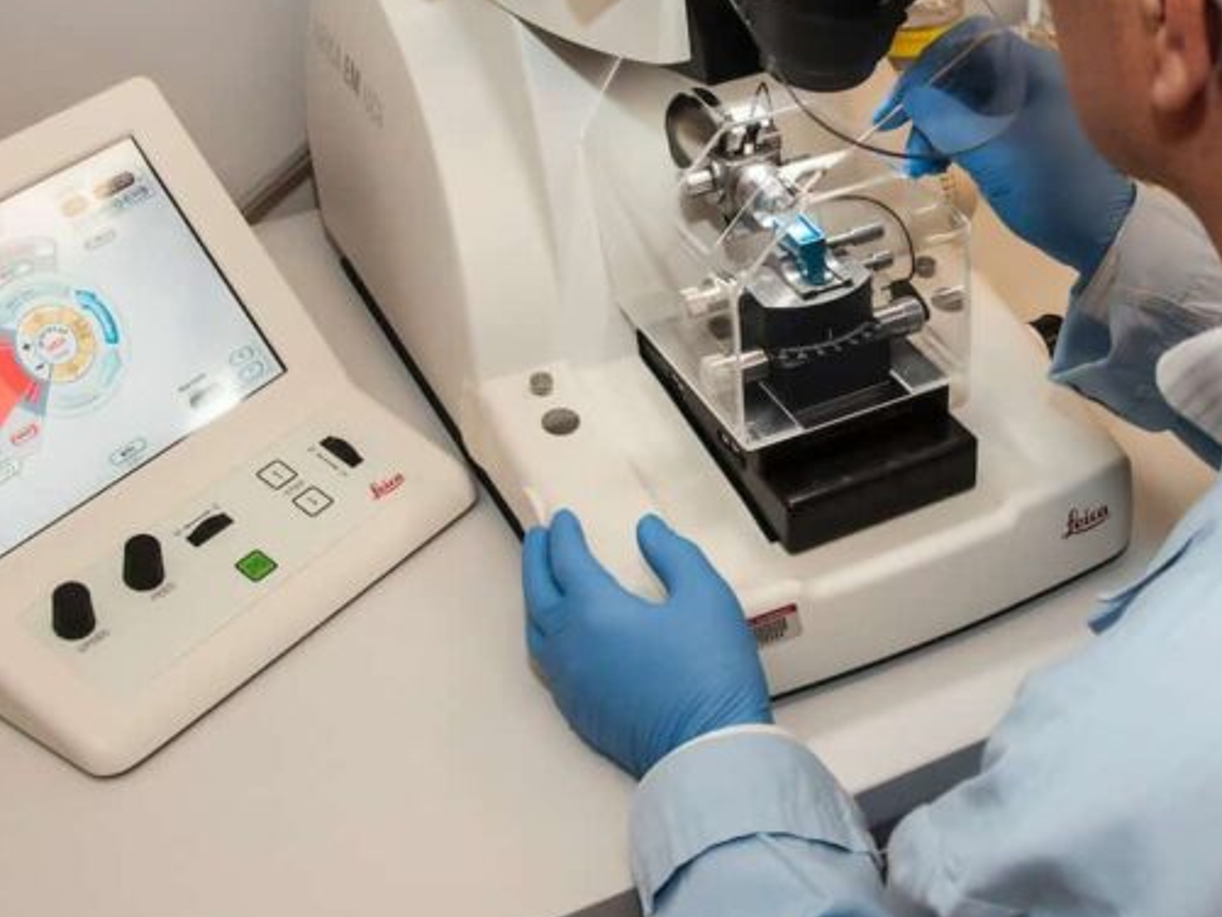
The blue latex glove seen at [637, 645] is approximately 9.3 cm in width.
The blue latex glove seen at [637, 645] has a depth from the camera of 96.1 cm.
